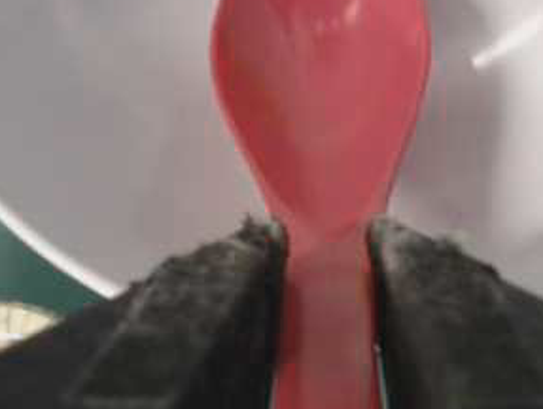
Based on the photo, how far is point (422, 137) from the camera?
0.714 ft

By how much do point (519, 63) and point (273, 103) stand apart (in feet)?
0.165

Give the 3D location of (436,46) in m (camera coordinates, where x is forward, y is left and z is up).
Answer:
(0.224, -0.030, 0.029)

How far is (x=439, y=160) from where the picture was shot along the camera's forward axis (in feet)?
0.702

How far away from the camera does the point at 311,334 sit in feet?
0.504

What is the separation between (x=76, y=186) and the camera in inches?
8.10

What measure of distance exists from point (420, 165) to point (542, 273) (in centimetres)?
4.0

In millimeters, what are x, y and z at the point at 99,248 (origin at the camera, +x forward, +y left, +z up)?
(199, 27, -7)

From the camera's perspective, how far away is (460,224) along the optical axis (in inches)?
7.97

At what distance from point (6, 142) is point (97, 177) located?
0.016 meters

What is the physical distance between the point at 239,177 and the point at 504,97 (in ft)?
0.160

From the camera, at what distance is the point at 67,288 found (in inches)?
10.39

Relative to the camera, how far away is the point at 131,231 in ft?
0.666

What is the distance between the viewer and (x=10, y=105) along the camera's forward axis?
20.8 centimetres

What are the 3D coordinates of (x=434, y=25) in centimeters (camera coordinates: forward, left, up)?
(22.6, -3.0, 3.3)

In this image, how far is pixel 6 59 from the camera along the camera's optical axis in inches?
8.34
